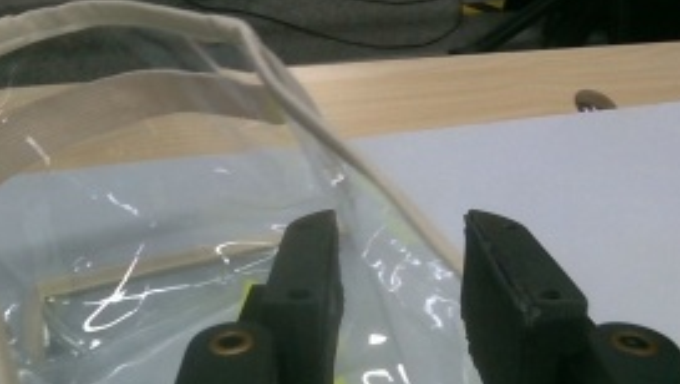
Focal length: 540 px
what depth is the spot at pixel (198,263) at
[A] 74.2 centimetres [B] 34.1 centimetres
[B] 34.1 centimetres
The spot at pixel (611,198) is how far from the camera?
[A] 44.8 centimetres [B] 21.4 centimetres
[A] 44.8 centimetres
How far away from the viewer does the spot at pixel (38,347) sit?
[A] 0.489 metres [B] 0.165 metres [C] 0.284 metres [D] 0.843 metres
[C] 0.284 metres
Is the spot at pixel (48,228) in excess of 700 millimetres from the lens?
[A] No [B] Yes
[A] No
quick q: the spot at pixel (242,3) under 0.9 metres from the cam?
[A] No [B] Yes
[A] No
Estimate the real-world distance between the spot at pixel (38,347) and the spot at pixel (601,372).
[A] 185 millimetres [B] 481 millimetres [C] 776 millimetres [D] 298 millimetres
[D] 298 millimetres
